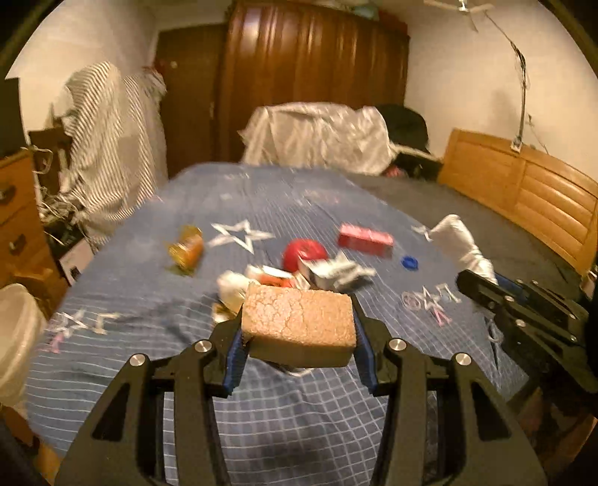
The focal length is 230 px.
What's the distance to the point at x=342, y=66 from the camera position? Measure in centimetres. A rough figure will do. That's 165 cm.
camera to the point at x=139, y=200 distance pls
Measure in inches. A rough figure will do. I'd say 47 in.
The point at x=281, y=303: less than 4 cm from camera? no
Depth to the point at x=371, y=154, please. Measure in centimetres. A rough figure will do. It's 156 cm away.
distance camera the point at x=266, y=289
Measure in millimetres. 103 mm, roughly.
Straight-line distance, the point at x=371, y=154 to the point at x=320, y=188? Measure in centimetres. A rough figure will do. Around 90 cm, point to point.
